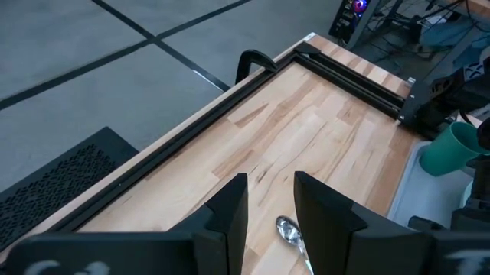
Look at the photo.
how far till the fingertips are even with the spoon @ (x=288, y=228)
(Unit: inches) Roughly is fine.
9

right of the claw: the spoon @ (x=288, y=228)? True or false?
True

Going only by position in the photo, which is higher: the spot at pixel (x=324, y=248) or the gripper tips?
The gripper tips

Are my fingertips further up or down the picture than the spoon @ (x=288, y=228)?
Up

